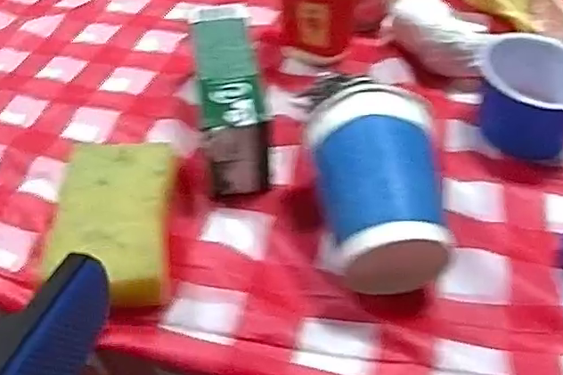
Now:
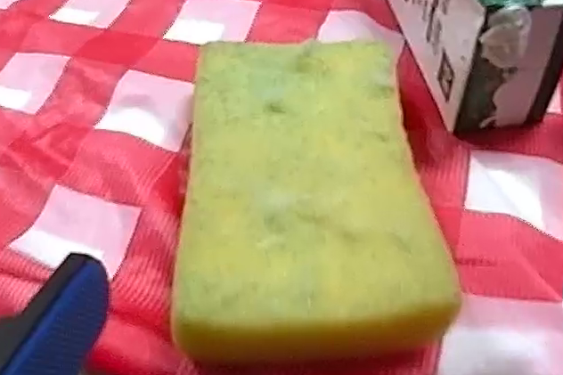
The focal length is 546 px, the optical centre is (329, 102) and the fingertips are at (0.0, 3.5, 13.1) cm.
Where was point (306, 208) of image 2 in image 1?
[103, 232]
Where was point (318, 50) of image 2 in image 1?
[131, 149]
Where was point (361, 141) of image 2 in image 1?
[139, 199]
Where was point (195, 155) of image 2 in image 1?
[60, 205]
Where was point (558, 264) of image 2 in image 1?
[246, 272]
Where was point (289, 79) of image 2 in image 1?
[113, 165]
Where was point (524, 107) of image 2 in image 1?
[249, 182]
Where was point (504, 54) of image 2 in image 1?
[223, 153]
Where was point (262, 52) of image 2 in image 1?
[103, 150]
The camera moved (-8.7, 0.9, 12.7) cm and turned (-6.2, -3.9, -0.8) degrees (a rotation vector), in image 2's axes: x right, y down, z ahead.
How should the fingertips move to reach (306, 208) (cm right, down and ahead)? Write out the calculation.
Match in image 1: (103, 232)
Lens distortion: too large to triangulate
Depth by eye ≈ 12.7 cm
Right of the camera = (x - centre x) * depth / focal length = (306 - 329) * 12.7 / 546 = -0.5 cm
Down from the camera = (y - centre y) * depth / focal length = (208 - 102) * 12.7 / 546 = 2.5 cm
From the fingertips = (right, down, depth) - fingertips = (-0.5, 2.5, 12.7) - (0.0, 3.5, 13.1) = (-0.5, -1.0, -0.4) cm
Would closing now pinch that exact spot? maybe
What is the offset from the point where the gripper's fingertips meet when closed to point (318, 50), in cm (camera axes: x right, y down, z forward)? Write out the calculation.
Match in image 1: (131, 149)
Lens distortion: too large to triangulate
Depth by eye ≈ 17.4 cm
Right of the camera = (x - centre x) * depth / focal length = (318 - 329) * 17.4 / 546 = -0.4 cm
Down from the camera = (y - centre y) * depth / focal length = (50 - 102) * 17.4 / 546 = -1.7 cm
From the fingertips = (right, down, depth) - fingertips = (-0.4, -1.7, 17.4) - (0.0, 3.5, 13.1) = (-0.4, -5.2, 4.3) cm
Would closing now pinch that exact spot? no
